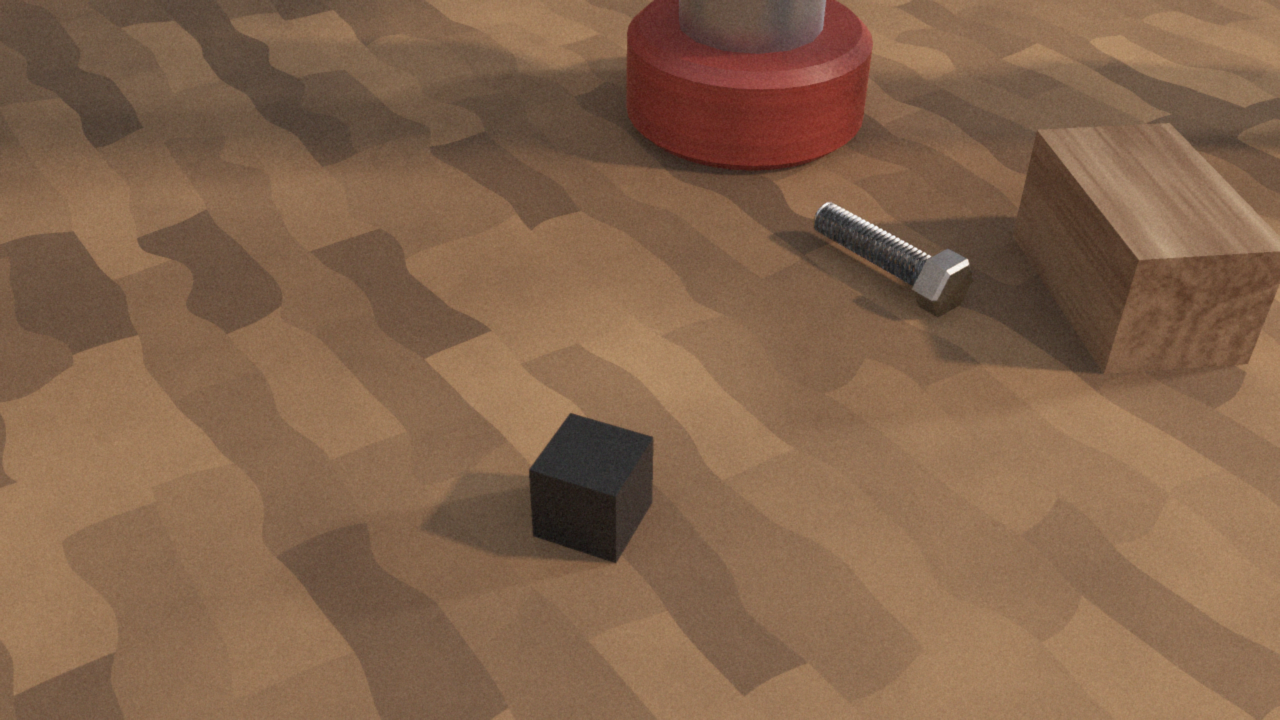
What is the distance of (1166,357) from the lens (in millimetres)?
324

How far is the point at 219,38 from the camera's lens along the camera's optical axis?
48.6cm

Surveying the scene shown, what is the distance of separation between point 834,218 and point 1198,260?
0.101 m

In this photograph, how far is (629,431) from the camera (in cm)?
27.5

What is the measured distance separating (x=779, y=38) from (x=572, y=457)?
0.187 m

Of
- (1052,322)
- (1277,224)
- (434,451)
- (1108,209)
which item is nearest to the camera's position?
(434,451)

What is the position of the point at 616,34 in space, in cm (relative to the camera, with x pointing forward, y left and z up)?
(49.2, 0.9, 12.9)

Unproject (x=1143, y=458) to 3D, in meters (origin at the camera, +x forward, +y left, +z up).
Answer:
(0.300, -0.122, -0.024)

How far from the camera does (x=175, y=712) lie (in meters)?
0.240

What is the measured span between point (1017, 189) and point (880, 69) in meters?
0.094

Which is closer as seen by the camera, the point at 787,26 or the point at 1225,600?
the point at 1225,600

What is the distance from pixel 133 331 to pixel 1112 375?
0.859 ft

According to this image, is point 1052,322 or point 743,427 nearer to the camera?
point 743,427

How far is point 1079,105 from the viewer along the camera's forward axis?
0.447 m

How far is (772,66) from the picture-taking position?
38.9cm

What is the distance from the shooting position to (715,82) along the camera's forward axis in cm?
38.8

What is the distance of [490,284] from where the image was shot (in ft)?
1.166
